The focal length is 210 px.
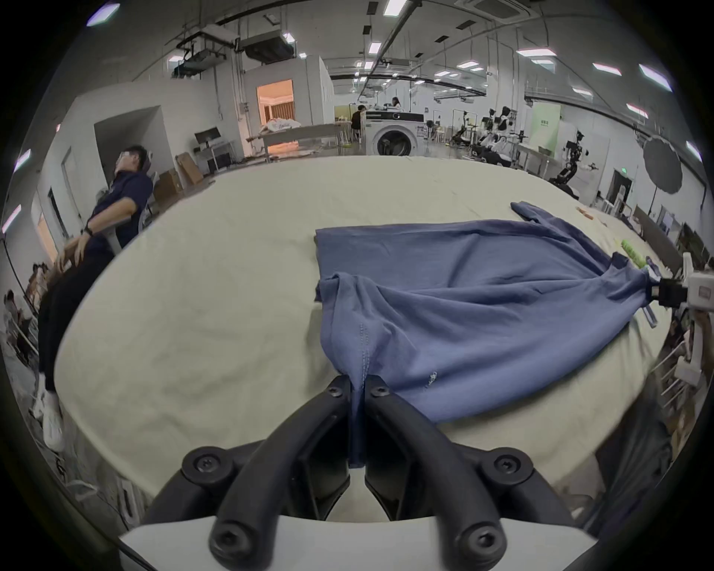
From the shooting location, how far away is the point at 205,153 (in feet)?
12.706

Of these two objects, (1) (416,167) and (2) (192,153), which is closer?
(1) (416,167)

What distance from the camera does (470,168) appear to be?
0.750 metres

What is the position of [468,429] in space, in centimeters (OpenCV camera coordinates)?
(7.4, 9.6, 10.7)

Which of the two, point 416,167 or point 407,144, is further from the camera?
point 407,144

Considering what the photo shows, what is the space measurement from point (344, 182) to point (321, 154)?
4.822m

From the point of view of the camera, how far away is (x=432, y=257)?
26.9 centimetres

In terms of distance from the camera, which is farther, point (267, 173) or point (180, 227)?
point (267, 173)

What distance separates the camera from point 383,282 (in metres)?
0.212

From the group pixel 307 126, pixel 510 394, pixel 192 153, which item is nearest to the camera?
pixel 510 394

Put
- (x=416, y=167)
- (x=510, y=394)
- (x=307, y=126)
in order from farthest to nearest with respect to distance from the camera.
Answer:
(x=307, y=126), (x=416, y=167), (x=510, y=394)

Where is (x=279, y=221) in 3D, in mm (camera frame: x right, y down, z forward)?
(-149, -124, 373)

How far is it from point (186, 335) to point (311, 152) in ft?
18.153

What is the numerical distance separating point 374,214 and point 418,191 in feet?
0.619

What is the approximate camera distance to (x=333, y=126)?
158.7 cm

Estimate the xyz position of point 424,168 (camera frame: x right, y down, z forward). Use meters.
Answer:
(0.247, -0.431, 0.675)

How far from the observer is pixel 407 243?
291 millimetres

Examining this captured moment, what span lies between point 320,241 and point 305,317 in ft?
0.432

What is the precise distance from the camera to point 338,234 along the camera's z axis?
30.9 centimetres

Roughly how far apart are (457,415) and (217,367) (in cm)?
20.8

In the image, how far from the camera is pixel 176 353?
170mm

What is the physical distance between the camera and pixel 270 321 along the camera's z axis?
0.682 ft

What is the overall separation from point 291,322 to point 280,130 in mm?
2124
